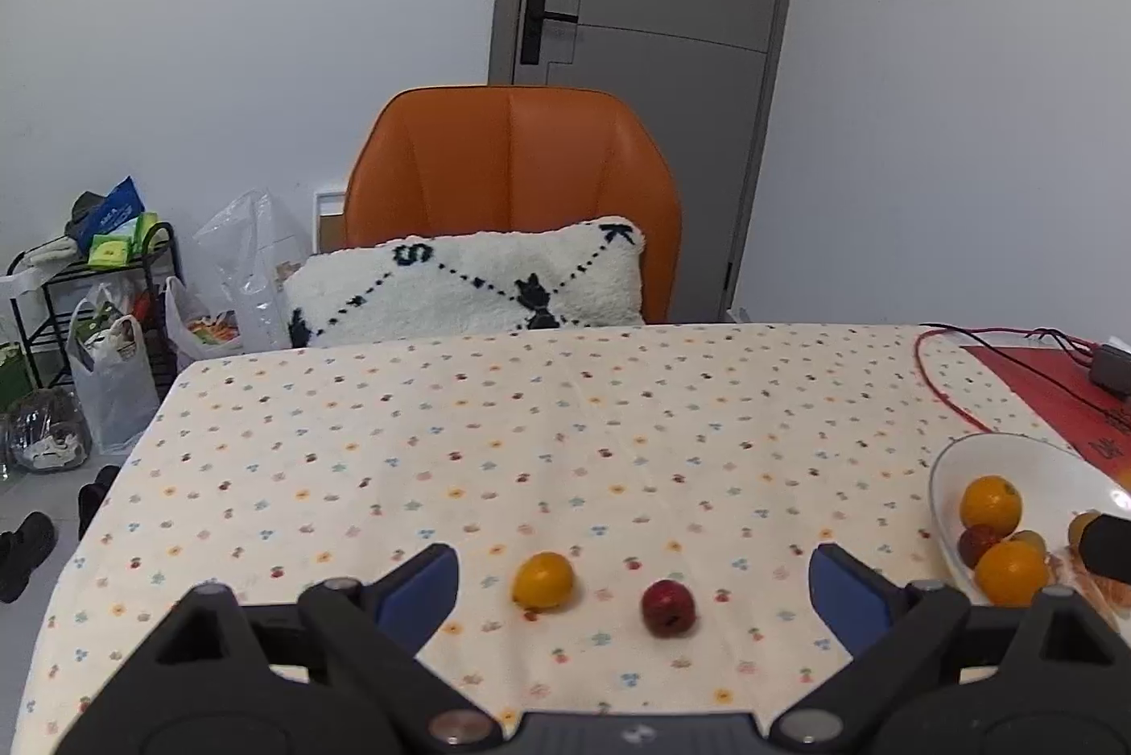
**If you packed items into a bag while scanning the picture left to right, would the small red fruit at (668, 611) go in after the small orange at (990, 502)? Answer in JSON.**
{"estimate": "no"}

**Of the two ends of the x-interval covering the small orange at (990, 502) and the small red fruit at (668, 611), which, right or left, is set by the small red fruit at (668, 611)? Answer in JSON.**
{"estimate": "left"}

